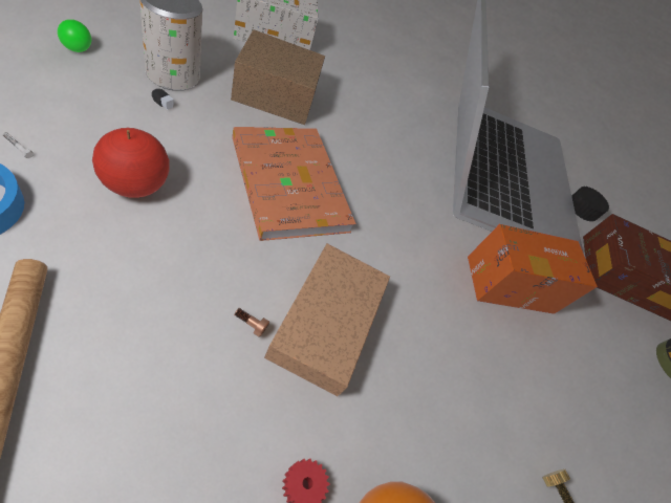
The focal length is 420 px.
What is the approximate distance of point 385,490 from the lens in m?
0.324

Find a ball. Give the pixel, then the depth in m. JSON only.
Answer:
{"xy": [73, 36], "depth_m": 0.549}

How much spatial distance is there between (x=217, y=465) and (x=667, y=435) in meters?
0.523

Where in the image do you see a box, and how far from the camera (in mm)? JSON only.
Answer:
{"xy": [329, 321], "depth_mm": 416}

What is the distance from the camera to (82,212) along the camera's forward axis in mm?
442

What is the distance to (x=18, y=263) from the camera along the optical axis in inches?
14.56

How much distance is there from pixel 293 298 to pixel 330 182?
0.571ft

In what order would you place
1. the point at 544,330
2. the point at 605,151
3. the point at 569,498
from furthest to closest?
the point at 605,151, the point at 544,330, the point at 569,498

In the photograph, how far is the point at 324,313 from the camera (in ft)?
1.375

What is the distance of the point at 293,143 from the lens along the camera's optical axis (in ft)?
1.878

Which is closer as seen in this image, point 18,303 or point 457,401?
point 18,303

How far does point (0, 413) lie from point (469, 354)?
44.0cm

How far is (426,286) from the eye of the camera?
0.522 metres

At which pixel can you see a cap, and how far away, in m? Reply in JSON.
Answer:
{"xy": [589, 203], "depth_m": 0.691}

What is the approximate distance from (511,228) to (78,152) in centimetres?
52.5

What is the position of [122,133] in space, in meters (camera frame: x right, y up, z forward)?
(-0.220, 0.122, 0.429)

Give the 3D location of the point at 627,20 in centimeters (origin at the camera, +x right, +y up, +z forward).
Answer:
(105.3, 83.3, 149.9)

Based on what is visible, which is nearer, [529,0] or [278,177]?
[278,177]

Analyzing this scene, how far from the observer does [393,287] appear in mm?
506

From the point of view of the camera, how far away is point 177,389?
371mm
